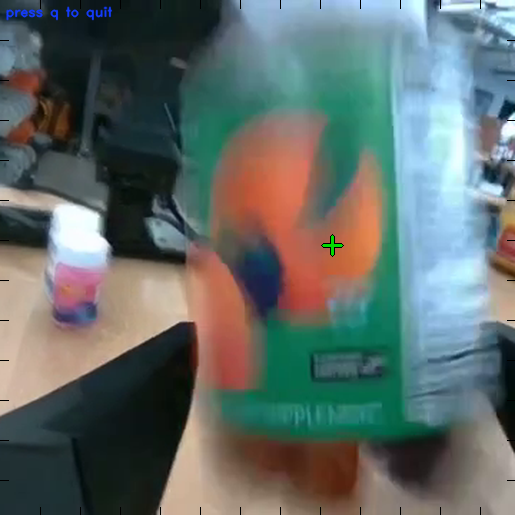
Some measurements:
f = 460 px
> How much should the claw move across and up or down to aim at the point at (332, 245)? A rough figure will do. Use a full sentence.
The alignment correction needed for the point at (332, 245) in the gripper frame is 0 inches left and 1 inch up.
